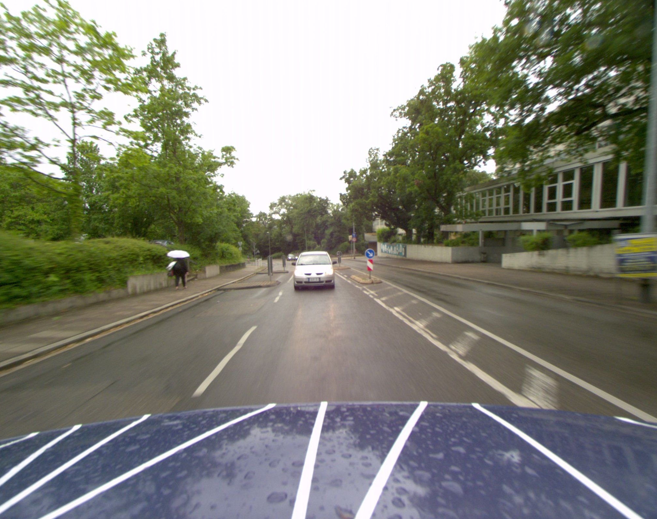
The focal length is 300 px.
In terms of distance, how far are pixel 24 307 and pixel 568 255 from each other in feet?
58.5

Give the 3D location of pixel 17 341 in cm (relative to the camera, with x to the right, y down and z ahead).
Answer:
(-604, 159, 570)

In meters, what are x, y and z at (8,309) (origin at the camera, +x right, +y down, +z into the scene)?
(-7.32, 1.13, 6.67)

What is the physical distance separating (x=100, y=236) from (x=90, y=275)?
43.1 m

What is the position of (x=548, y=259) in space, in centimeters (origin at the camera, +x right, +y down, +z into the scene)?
(969, -3, 1313)

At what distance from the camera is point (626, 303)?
22.7 feet

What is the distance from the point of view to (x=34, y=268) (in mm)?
7173

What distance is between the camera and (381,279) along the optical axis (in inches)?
587

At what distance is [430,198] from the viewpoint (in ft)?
83.3

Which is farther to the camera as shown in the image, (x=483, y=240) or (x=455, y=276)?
(x=483, y=240)

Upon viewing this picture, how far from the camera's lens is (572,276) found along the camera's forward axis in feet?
38.9

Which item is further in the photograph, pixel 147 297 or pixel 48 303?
pixel 147 297

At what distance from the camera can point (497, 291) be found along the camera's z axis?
32.8ft

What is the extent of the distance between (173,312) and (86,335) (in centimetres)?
299

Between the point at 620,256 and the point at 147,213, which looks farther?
the point at 147,213

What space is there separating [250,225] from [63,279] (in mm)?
68802

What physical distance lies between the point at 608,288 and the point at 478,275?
505cm

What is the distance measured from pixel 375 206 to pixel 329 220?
1115 inches

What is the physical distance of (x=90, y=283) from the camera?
8519 mm

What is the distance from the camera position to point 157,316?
8410 mm

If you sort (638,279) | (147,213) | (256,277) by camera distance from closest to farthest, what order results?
(638,279)
(256,277)
(147,213)

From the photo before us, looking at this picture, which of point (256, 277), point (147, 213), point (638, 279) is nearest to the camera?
point (638, 279)

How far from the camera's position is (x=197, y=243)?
20941mm
